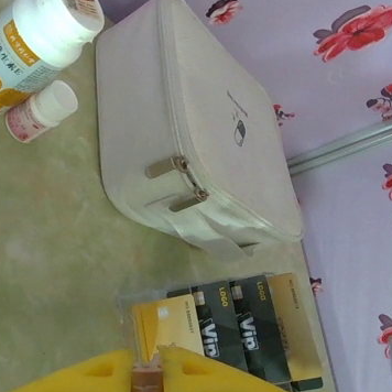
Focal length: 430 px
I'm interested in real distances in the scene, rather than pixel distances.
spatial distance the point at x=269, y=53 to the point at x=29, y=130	17.0 in
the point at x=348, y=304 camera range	32.3 in
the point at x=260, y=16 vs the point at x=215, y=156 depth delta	7.7 in
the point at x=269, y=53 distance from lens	25.2 in
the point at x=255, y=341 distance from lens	14.1 in
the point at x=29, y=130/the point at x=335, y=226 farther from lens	The point at x=335, y=226
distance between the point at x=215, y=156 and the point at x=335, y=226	22.2 in
